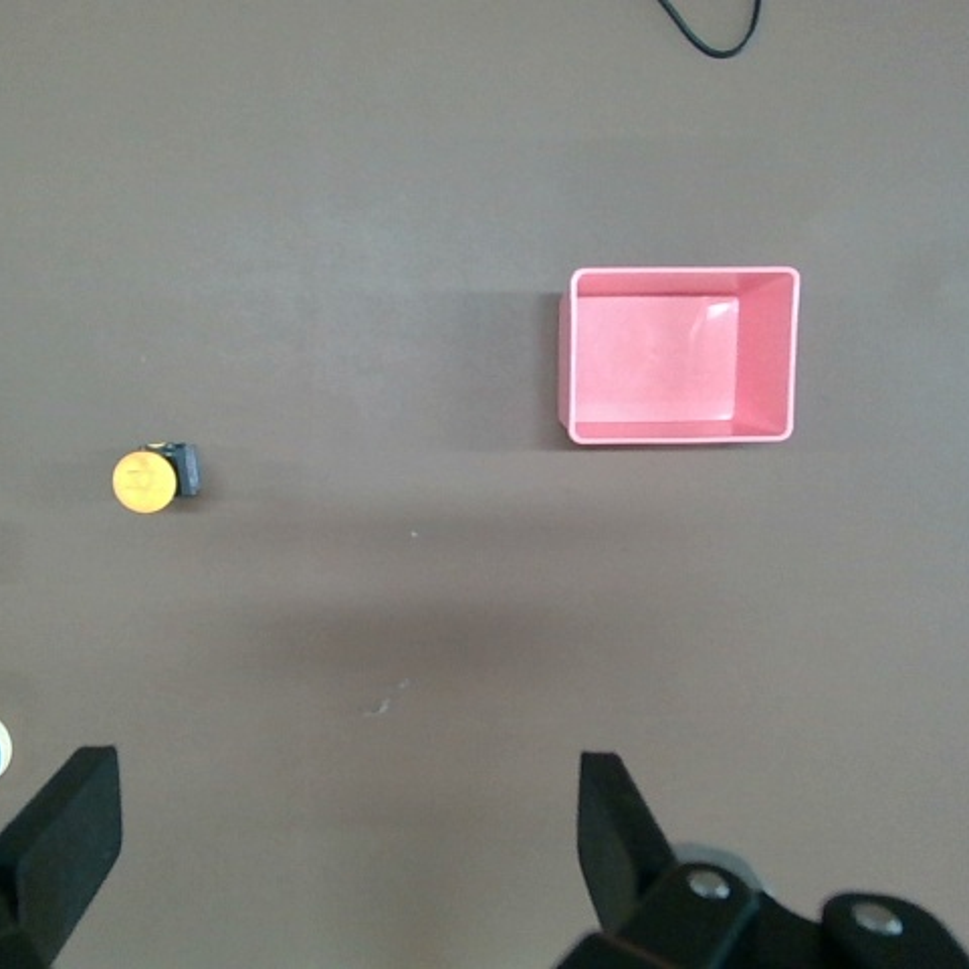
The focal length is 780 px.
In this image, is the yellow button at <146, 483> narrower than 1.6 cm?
nope
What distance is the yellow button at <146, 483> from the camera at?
48.7 cm from the camera.
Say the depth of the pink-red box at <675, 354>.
Around 55.9 cm.
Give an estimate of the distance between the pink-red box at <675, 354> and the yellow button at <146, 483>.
Looks like 37.4 cm.
